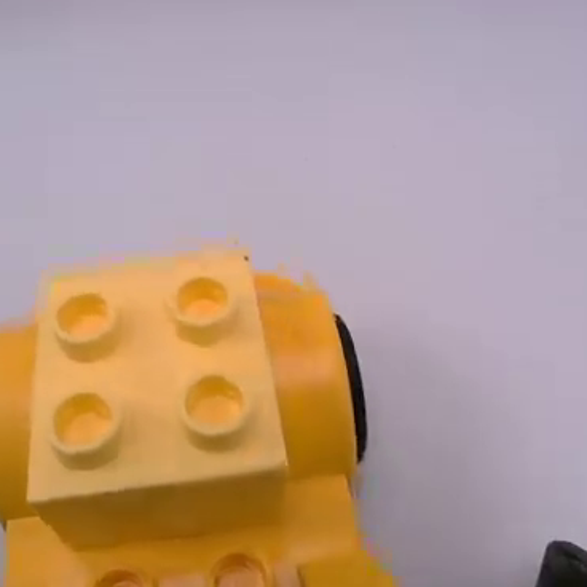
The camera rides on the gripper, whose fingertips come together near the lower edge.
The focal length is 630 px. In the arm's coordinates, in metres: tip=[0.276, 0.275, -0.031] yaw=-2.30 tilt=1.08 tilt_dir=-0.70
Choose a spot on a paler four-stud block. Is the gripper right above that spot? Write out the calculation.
Paler four-stud block: at (155, 378)
Going straight down, the gripper lands at: (233, 582)
Error right in the image: about -0.008 m
Error up in the image: about 0.020 m
Image right, in the arm's axes = (cos(yaw), sin(yaw)) = (cos(-2.30), sin(-2.30)) = (-0.666, -0.746)
Image up, in the arm's axes = (-sin(yaw), cos(yaw)) = (0.746, -0.666)
Move = error right * image right + error up * image up = -0.008 * (-0.666, -0.746) + 0.020 * (0.746, -0.666) = (0.020, -0.007) m
Goal = tip + move = (0.276, 0.275) + (0.020, -0.007) = (0.296, 0.268) m
Distance to move = sqrt(0.020^2 + (-0.007)^2) = 0.021 m
Lined up (within 0.02 m)? 0.021 >= 0.02, so no
